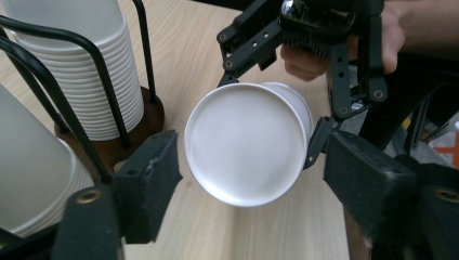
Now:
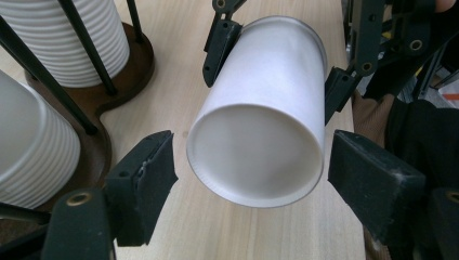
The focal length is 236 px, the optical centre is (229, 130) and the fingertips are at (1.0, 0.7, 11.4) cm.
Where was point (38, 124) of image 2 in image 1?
[69, 173]
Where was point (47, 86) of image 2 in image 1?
[79, 140]
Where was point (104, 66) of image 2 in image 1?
[124, 124]
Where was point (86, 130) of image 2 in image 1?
[102, 179]
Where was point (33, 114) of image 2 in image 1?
[66, 165]
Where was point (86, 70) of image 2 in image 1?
[108, 127]
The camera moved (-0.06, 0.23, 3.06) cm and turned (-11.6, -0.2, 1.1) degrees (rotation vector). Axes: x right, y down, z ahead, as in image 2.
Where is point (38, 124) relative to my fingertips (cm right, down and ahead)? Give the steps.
In image 1: (69, 173)
Lens distortion: small
With the camera's turn undone = (69, 173) rotated by (11.6, 0.2, -1.1) degrees = (73, 128)
Shift in x = 73 − 38 = 35 px
Pixels from centre = 73 − 229 = -156 px
Depth = (focal length × move right − pixels from centre × move ahead) ÷ shift = (236 × (-0.06) − (-156) × 3.06) ÷ 35 = (-14.16 − (-477.36)) ÷ 35 = 463.2 ÷ 35 = 13.2 cm
Right of the camera ≈ -10.9 cm
Down from the camera ≈ -0.3 cm
From the fingertips = (right, down, depth) − fingertips = (-10.9, -0.3, 13.2) − (1.0, 0.7, 11.4) = (-11.9, -1.0, 1.8) cm
Between the fingers? no
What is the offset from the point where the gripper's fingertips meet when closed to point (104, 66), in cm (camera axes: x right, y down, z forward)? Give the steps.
In image 1: (124, 124)
Lens distortion: small
With the camera's turn undone = (124, 124) rotated by (11.6, 0.2, -1.1) degrees = (122, 77)
Shift in x = 122 − 104 = 18 px
Pixels from centre = 122 − 229 = -107 px
Depth = (focal length × move right − pixels from centre × move ahead) ÷ shift = (236 × (-0.06) − (-107) × 3.06) ÷ 18 = (-14.16 − (-327.42)) ÷ 18 = 313.26 ÷ 18 = 17.4 cm
Right of the camera = (x − centre x) × depth ÷ focal length = (104 − 229) × 17.4 ÷ 236 = -9.2 cm
Down from the camera = (y − centre y) × depth ÷ focal length = (66 − 130) × 17.4 ÷ 236 = -4.7 cm
From the fingertips = (right, down, depth) − fingertips = (-9.2, -4.7, 17.4) − (1.0, 0.7, 11.4) = (-10.2, -5.4, 6.0) cm
Between the fingers? no
